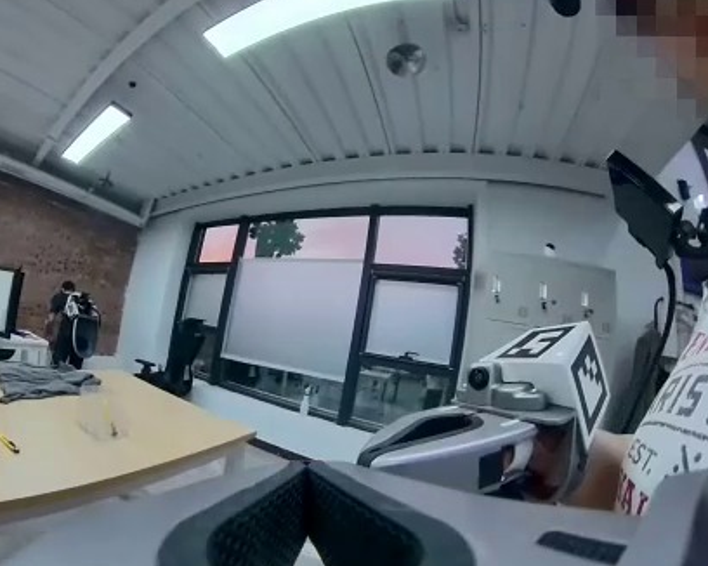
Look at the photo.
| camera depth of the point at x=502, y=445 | 0.12 meters. |
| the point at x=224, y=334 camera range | 2.93 meters. |
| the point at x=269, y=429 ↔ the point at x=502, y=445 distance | 2.68 meters. |
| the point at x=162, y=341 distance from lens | 2.91 meters. |
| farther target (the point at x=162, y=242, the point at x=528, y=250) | The point at x=162, y=242. |
